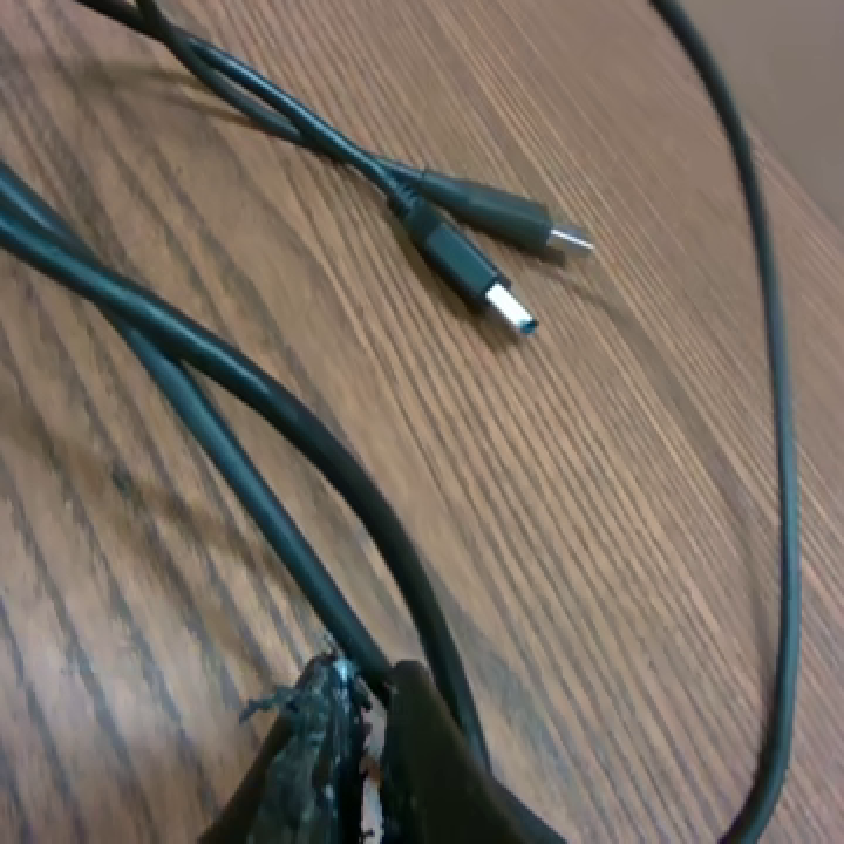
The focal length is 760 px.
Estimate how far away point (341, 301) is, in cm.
17.1
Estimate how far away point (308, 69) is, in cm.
21.4
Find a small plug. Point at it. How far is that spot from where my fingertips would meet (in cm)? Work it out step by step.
Where the fingertips would meet: at (382, 698), depth ≈ 9.5 cm
Small plug: at (453, 256), depth ≈ 18.2 cm
Ahead = object depth − fingertip depth = 18.2 − 9.5 = 8.7 cm
Right of the fingertips ≈ 1.7 cm
Down from the fingertips ≈ -7.4 cm
Total distance = √(ahead² + right² + down²) = √(8.7² + 1.7² + (-7.4)²) = 11.5 cm
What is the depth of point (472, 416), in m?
0.17
